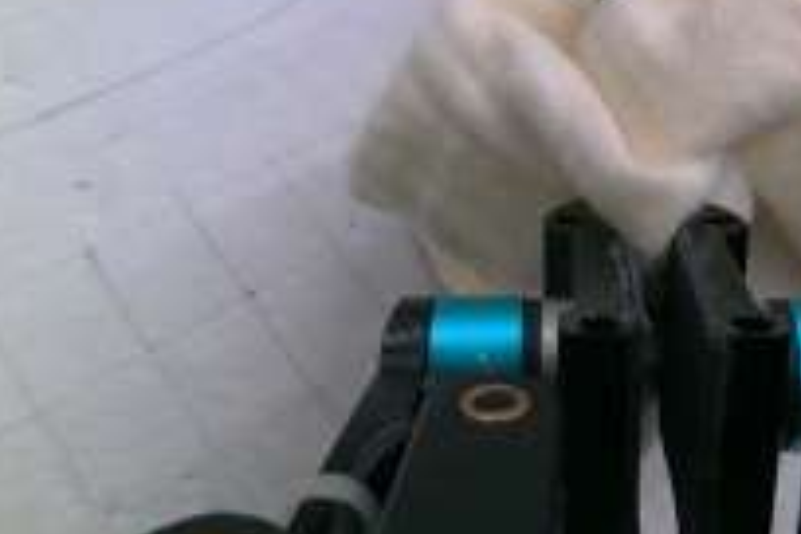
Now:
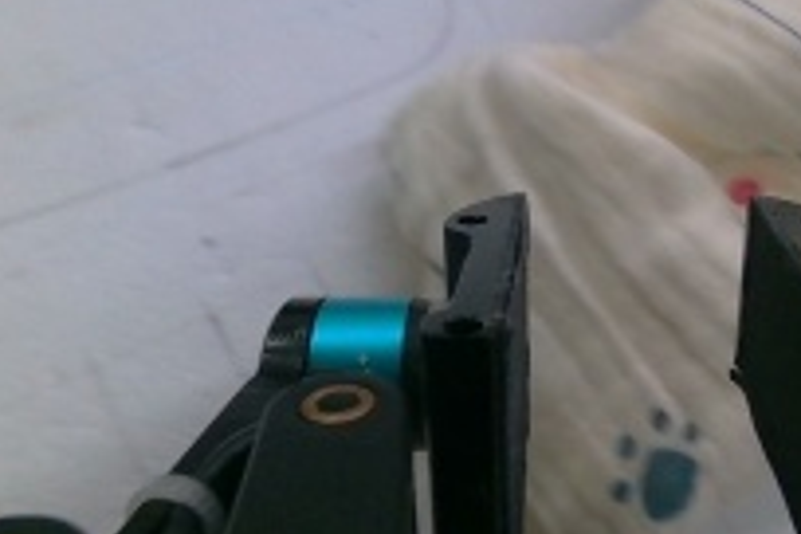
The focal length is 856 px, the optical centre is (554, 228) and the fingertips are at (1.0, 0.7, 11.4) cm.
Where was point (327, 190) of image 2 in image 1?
[195, 131]
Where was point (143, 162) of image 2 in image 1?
[12, 116]
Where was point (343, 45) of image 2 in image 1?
out of view
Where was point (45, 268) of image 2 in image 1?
out of view
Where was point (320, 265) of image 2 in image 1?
[190, 199]
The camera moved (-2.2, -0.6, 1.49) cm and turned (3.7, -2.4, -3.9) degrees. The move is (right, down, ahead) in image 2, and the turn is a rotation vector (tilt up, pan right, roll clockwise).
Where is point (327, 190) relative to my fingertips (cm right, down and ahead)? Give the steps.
In image 1: (195, 131)
Lens distortion: small
With the camera's turn undone = (195, 131) rotated by (-3.7, 2.4, 3.9) degrees = (244, 165)
Disparity in x = 244 - 327 = -83 px
Pixels from centre = 244 - 554 = -310 px
Depth = (focal length × move right - pixels from centre × move ahead) / disparity = (856 × (-2.2) - (-310) × 1.49) / (-83) = (-1883.2 - (-461.9)) / (-83) = -1421.3 / (-83) = 17.1 cm
Right of the camera = (x - centre x) × depth / focal length = (327 - 554) × 17.1 / 856 = -4.5 cm
Down from the camera = (y - centre y) × depth / focal length = (190 - 228) × 17.1 / 856 = -0.8 cm
Offset = (right, down, depth) - fingertips = (-4.5, -0.8, 17.1) - (1.0, 0.7, 11.4) = (-5.5, -1.5, 5.7) cm
Would the fingertips close on that exact spot? no
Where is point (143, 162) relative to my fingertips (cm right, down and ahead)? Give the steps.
In image 1: (12, 116)
Lens distortion: small
With the camera's turn undone = (12, 116) rotated by (-3.7, 2.4, 3.9) degrees = (71, 140)
Disparity in x = 71 - 143 = -72 px
Pixels from centre = 71 - 554 = -483 px
Depth = (focal length × move right - pixels from centre × move ahead) / disparity = (856 × (-2.2) - (-483) × 1.49) / (-72) = (-1883.2 - (-719.67)) / (-72) = -1163.53 / (-72) = 16.2 cm
Right of the camera = (x - centre x) × depth / focal length = (143 - 554) × 16.2 / 856 = -7.8 cm
Down from the camera = (y - centre y) × depth / focal length = (162 - 228) × 16.2 / 856 = -1.2 cm
Offset = (right, down, depth) - fingertips = (-7.8, -1.2, 16.2) - (1.0, 0.7, 11.4) = (-8.8, -1.9, 4.8) cm
Would the fingertips close on that exact spot? no
